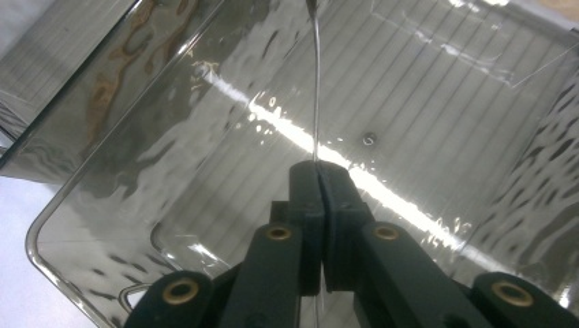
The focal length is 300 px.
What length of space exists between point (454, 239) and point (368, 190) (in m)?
0.053

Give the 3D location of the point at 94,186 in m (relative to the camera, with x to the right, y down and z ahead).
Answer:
(-0.078, 0.009, 0.119)

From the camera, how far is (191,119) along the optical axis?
0.150m

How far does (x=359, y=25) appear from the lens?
19.4cm

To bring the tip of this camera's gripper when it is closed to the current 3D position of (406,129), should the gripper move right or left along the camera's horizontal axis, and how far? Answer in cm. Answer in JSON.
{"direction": "right", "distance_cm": 6.1}

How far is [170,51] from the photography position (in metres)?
0.153

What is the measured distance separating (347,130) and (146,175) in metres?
0.114

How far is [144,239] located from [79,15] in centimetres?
17.9

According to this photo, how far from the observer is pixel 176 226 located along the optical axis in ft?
0.587

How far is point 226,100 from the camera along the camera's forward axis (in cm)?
16.6

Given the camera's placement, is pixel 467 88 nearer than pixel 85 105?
No

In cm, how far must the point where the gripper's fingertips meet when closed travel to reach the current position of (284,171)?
6.8

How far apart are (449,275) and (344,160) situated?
0.275 feet

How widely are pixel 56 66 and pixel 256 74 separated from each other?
0.510 ft

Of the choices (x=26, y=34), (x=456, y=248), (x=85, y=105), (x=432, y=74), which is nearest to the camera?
(x=85, y=105)

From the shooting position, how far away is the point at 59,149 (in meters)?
0.132

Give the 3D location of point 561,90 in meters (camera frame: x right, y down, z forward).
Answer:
(0.159, -0.043, 0.172)

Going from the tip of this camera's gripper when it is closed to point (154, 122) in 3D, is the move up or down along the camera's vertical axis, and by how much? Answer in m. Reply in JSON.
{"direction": "up", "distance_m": 0.025}

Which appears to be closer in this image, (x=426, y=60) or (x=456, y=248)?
(x=456, y=248)

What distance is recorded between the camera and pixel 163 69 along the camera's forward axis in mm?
116

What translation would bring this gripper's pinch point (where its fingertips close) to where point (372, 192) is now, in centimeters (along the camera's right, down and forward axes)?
(3.9, 1.0, 5.8)

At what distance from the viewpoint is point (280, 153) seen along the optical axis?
0.596 feet

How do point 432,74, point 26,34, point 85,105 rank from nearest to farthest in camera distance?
point 85,105 → point 432,74 → point 26,34

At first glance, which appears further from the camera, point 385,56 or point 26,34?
point 26,34

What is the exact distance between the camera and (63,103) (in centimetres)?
12.1

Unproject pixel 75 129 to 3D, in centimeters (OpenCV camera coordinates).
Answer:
(-9.6, -1.6, 13.3)

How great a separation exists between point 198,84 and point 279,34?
63 mm
